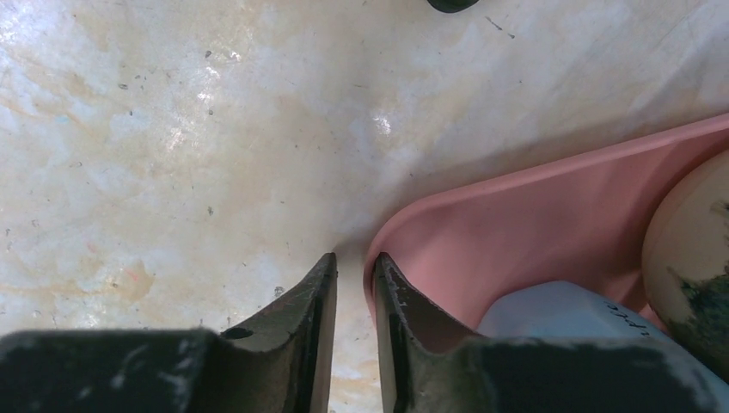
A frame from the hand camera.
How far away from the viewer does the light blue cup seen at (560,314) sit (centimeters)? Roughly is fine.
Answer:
roughly 14 cm
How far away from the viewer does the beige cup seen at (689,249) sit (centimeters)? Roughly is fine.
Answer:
roughly 12 cm
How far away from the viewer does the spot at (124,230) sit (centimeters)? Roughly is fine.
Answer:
roughly 14 cm
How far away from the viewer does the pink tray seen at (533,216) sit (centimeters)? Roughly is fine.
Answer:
roughly 15 cm
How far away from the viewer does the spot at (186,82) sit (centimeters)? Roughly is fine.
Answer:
roughly 12 cm
